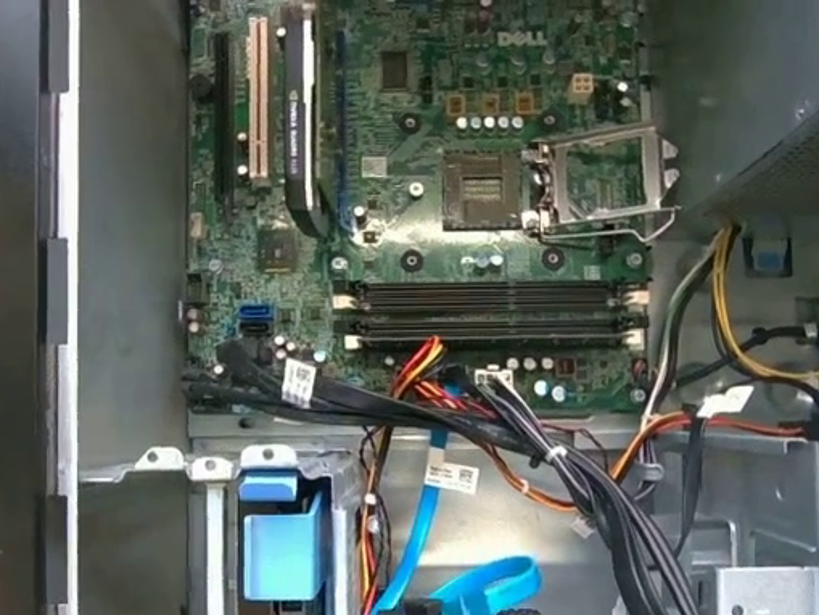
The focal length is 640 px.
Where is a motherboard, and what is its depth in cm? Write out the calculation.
Position in the image: (419, 169)
Opposite edges: (190, 195), (665, 209)
Size in pixels = sqrt((665 - 190)^2 + (209 - 195)^2) = 475 px
Actual size ≈ 24.6 cm
Distance from the camera = focal length * actual size / size in pixels = 640 * 24.6 / 475 = 33.1 cm
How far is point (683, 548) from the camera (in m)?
0.275
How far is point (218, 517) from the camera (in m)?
0.199
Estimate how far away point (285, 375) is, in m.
0.264
